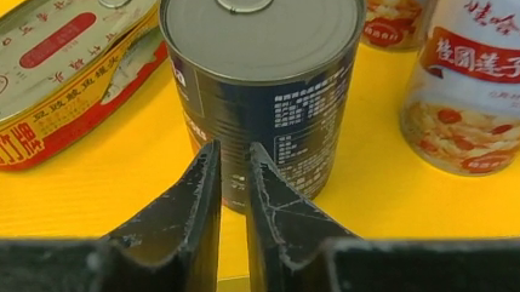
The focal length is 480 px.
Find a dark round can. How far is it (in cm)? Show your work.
Position in the image: (263, 18)
Edges: (178, 88), (354, 57)
Size in the image = sqrt((354 - 178)^2 + (88 - 57)^2) = 179 px
True size ≈ 6.3 cm
Depth = focal length * true size / size in the image = 480 * 6.3 / 179 = 16.9 cm
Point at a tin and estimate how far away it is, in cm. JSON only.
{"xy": [50, 69], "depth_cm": 24.8}
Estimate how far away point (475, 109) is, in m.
0.20
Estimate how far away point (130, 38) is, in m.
0.26
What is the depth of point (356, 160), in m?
0.25
